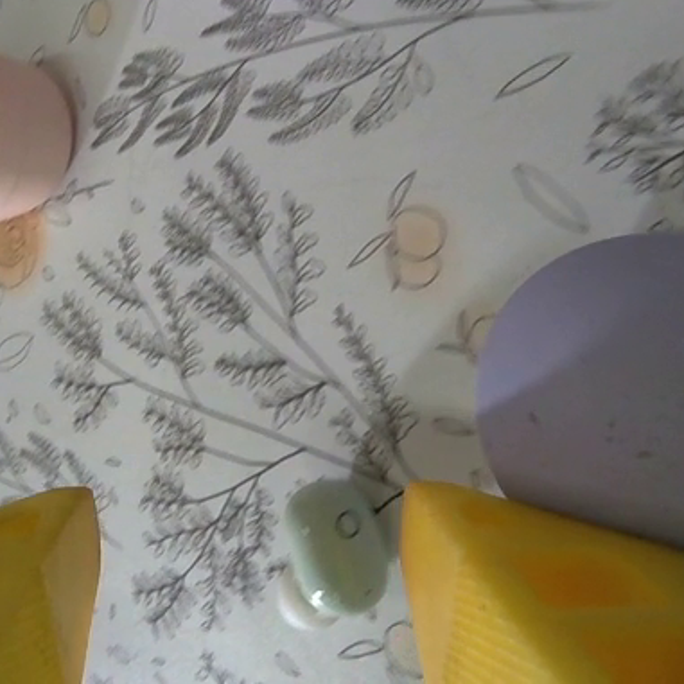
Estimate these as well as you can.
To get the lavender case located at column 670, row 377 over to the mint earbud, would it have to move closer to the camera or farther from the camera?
Farther.

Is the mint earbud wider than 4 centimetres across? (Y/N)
N.

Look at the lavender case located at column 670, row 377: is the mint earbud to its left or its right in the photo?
Left.

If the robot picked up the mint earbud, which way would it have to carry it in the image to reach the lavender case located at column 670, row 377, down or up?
Up.

